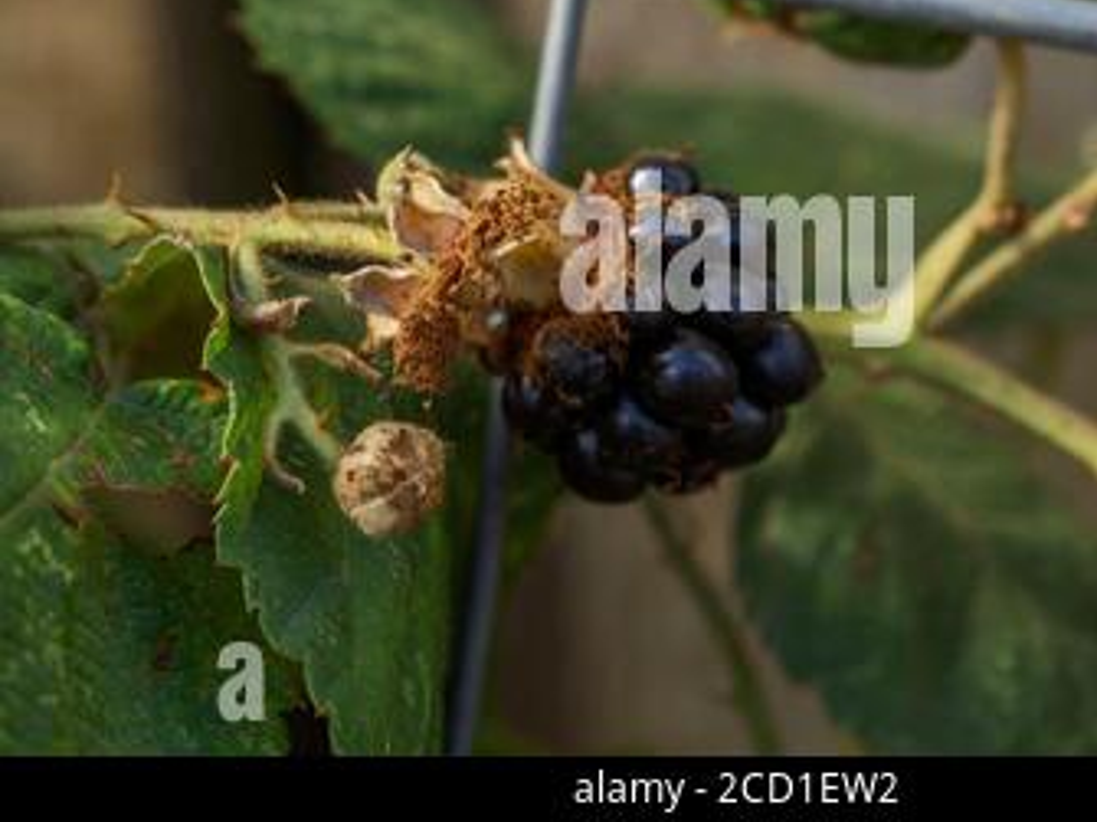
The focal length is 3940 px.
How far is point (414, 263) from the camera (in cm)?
25.1
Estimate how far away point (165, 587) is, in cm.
25.4
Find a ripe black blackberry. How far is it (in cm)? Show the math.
Position in the image: (669, 361)
Edge pixels: (591, 499), (748, 224)
Size in the image = √((748 − 591)² + (499 − 224)²) = 317 px
Real size ≈ 2.1 cm
Distance = focal length × real size / size in the image = 3940 × 2.1 / 317 = 26.1 cm
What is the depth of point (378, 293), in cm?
25.2
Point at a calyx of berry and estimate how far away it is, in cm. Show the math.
Position in the image: (460, 263)
Edge pixels: (394, 365), (532, 165)
Size in the image = √((532 − 394)² + (365 − 165)²) = 243 px
Real size ≈ 1.6 cm
Distance = focal length × real size / size in the image = 3940 × 1.6 / 243 = 25.9 cm
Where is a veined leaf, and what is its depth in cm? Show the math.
Position in the image: (329, 558)
Edge pixels: (198, 257), (414, 748)
Size in the image = √((414 − 198)² + (748 − 257)²) = 536 px
Real size ≈ 3.4 cm
Distance = focal length × real size / size in the image = 3940 × 3.4 / 536 = 25.0 cm
